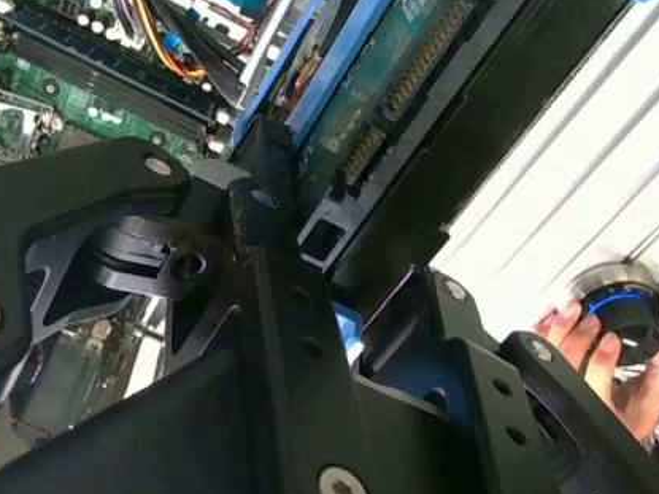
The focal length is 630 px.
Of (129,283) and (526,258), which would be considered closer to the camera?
(129,283)

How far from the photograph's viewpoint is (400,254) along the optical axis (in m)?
0.133

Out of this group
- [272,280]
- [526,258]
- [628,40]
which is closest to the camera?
[272,280]

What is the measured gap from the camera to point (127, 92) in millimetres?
385

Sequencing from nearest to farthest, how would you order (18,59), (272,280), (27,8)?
(272,280), (27,8), (18,59)

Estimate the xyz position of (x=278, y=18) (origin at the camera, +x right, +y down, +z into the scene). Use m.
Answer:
(-0.020, -0.090, 0.243)

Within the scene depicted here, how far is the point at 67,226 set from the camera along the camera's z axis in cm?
8.5

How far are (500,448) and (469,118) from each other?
0.061m

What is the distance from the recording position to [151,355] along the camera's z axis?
49.8 cm

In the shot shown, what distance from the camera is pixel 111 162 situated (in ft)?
0.330

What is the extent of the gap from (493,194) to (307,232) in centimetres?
35.5

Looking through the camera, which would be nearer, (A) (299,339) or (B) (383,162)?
(A) (299,339)

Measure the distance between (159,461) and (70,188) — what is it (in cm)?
4.4

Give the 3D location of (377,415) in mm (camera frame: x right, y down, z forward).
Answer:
(6, 23, 87)

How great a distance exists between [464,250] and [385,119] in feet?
1.248

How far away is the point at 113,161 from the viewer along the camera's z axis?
10.1 centimetres

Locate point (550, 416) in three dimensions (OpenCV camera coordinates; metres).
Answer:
(0.038, 0.029, 0.113)

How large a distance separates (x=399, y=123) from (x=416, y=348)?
42mm

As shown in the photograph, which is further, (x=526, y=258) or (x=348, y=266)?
(x=526, y=258)

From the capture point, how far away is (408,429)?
87 mm

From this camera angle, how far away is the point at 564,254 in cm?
49.5

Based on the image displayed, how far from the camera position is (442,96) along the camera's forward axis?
0.117 meters

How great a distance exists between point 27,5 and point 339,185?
0.319 m
